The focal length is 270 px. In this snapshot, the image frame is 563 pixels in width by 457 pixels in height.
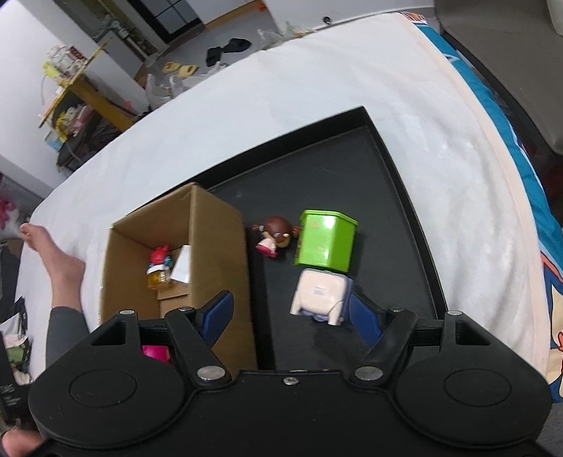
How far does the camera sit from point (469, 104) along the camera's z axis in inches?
9.52

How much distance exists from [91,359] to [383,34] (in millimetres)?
535

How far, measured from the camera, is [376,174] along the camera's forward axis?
26.7 centimetres

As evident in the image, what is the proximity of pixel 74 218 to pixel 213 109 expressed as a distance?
21.42 inches

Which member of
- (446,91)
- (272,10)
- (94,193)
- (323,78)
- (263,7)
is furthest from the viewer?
(263,7)

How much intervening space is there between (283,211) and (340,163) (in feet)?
0.272

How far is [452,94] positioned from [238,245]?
0.316 meters

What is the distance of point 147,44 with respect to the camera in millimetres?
2178

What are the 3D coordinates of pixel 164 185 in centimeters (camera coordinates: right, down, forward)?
(-20.4, -7.5, 43.7)

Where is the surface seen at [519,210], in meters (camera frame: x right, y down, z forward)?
(0.221, -0.018, 0.178)

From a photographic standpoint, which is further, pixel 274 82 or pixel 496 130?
pixel 274 82

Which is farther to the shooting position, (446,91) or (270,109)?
(270,109)

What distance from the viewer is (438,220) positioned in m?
0.224

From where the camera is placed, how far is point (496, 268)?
176mm

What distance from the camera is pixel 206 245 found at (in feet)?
0.724

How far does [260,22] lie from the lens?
1.554 m

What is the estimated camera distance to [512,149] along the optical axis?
0.663ft

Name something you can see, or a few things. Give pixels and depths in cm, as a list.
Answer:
- yellow table [104,107]: 100.1 cm
- box [215,239]: 23.4 cm
- small doll [276,235]: 25.5 cm
- tray [340,164]: 28.8 cm
- green tin [326,241]: 21.6 cm
- pale pouch [319,295]: 20.5 cm
